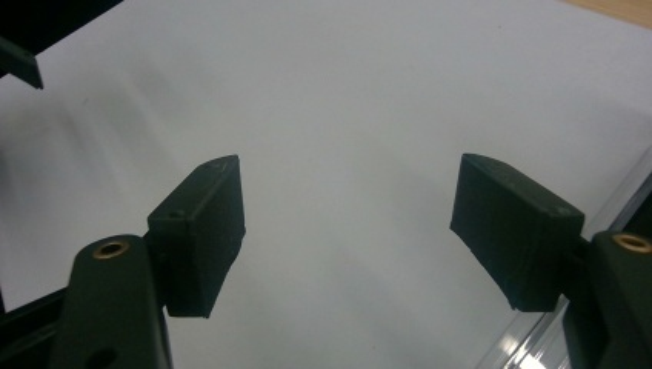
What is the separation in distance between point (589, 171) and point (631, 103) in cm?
6.4

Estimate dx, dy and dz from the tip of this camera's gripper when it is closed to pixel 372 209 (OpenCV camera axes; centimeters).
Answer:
(2.3, 1.1, 11.6)

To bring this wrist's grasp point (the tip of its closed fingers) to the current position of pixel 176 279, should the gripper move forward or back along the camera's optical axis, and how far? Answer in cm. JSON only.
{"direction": "back", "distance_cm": 4.0}

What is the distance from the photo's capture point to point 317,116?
0.281 m

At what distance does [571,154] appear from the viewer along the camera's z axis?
0.708ft

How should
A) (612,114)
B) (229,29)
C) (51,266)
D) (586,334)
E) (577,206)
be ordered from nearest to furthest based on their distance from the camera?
1. (586,334)
2. (577,206)
3. (612,114)
4. (51,266)
5. (229,29)

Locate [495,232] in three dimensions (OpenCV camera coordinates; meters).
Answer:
(0.045, 0.013, 0.087)

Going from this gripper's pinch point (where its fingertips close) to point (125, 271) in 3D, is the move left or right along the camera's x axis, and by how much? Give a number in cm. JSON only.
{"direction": "left", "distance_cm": 4.7}

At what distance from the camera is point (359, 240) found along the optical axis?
21.9 cm

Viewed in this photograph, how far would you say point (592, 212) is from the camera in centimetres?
19.5

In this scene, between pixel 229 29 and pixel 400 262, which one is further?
pixel 229 29

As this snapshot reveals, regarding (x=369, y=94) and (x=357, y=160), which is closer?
(x=357, y=160)

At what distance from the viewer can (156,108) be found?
0.331 m

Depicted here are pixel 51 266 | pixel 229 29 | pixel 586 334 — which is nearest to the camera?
pixel 586 334

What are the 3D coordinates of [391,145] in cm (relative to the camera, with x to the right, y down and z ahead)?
(4.9, -2.9, 25.1)

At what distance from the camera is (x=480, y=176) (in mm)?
93

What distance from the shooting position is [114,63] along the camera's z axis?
15.16 inches

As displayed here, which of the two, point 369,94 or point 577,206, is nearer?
point 577,206

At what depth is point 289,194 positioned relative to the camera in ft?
0.815

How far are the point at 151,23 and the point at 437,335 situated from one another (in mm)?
459

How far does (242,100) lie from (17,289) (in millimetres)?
232

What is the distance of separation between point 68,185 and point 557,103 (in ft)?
1.345

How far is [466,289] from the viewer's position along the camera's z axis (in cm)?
19.0

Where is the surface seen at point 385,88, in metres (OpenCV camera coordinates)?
(0.050, -0.080, 0.279)

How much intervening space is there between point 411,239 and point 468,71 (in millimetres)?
151

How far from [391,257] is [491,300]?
2.34 inches

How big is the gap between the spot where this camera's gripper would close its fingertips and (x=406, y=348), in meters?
0.115
